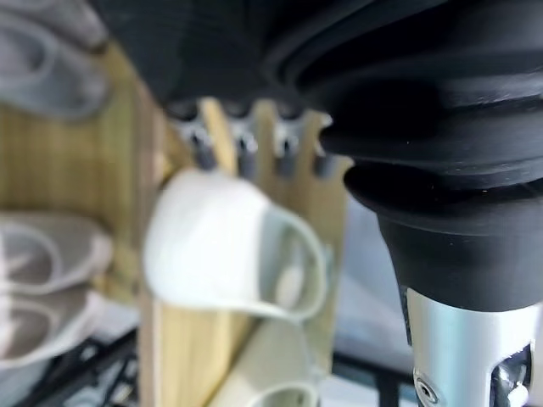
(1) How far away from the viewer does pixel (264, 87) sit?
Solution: Close to 8.8cm.
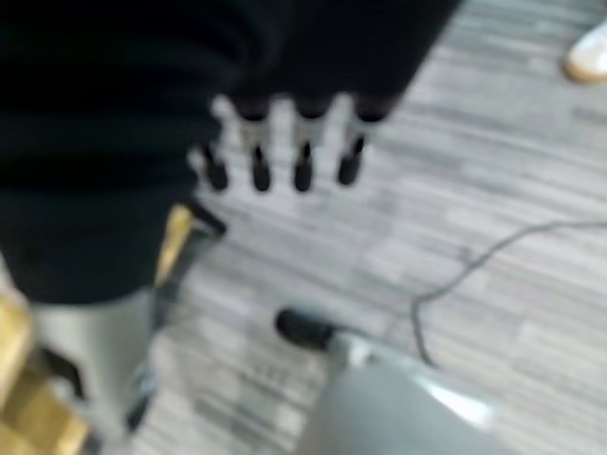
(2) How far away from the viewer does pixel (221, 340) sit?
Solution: Close to 60.3cm.
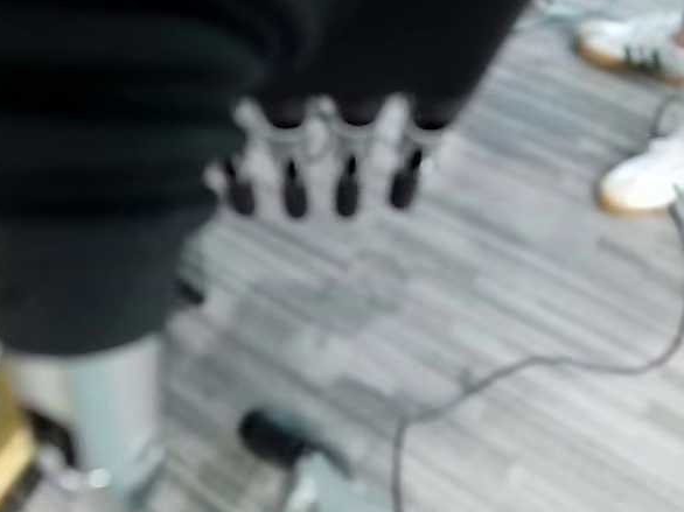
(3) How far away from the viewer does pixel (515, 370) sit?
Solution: Close to 63.9cm.
